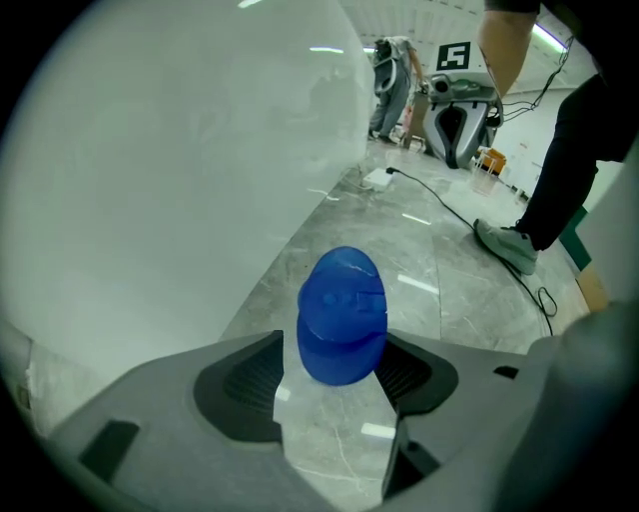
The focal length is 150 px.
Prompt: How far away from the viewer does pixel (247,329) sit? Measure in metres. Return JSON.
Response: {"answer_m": 0.202}

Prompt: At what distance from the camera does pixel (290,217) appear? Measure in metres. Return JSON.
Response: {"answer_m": 0.316}

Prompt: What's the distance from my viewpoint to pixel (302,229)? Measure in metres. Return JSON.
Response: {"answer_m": 0.365}

